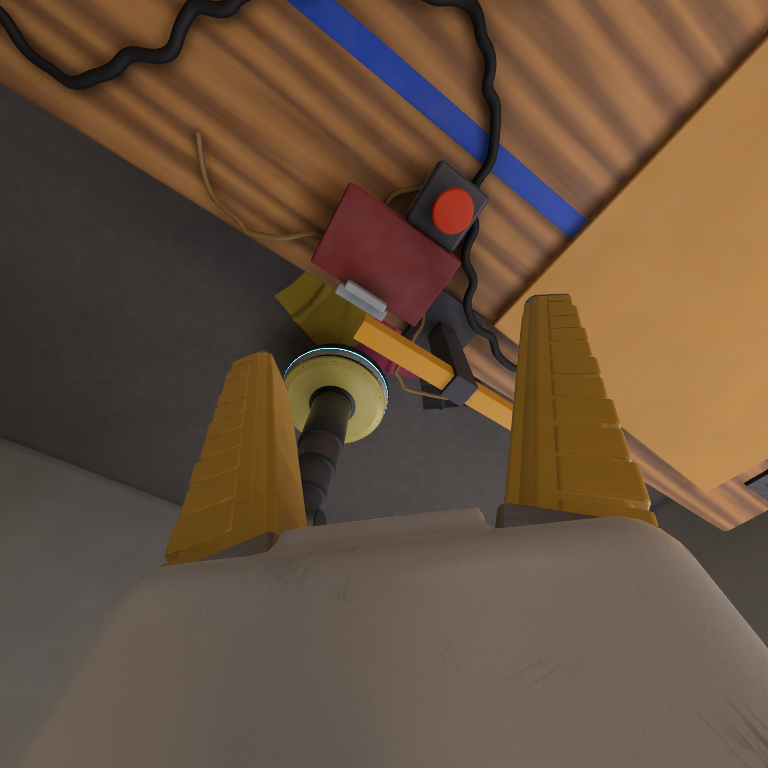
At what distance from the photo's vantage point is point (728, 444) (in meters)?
0.788

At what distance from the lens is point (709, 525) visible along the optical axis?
178.7 cm

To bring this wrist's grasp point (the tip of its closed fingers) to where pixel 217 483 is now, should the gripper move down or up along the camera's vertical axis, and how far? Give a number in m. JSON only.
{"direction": "down", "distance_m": 0.043}

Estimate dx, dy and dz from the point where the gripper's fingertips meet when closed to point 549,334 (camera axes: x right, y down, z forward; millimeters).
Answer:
(50, 0, -54)

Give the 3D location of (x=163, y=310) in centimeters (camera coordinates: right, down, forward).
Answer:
(-99.5, -33.2, 149.9)

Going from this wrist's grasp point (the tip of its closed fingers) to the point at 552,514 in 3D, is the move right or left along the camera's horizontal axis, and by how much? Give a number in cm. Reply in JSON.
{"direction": "right", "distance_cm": 2.2}

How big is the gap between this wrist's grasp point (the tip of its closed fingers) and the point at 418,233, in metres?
0.438

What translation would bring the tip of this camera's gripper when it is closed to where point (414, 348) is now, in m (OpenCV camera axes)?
(0.036, -0.032, 0.293)

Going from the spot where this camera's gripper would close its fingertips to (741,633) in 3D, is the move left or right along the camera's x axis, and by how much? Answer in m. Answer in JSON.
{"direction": "right", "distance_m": 0.029}

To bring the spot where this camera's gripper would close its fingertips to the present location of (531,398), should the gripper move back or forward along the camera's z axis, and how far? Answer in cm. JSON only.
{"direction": "back", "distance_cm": 7.9}

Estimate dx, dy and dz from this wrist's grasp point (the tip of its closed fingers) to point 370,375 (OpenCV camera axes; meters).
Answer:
(-0.061, -0.017, 1.173)

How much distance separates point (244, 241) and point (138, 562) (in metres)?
1.837

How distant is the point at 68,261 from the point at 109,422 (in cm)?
87.6

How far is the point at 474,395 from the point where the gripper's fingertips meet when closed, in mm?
345

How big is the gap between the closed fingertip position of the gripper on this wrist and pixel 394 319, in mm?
521

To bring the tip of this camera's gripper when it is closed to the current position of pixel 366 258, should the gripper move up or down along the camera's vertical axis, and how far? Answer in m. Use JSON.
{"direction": "up", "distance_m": 0.195}

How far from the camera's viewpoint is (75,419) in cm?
183.9

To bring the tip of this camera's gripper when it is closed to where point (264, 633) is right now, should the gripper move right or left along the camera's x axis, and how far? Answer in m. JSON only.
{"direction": "left", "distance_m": 0.021}

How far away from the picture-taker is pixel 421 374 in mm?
471

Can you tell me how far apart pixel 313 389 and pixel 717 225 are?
121.3 cm
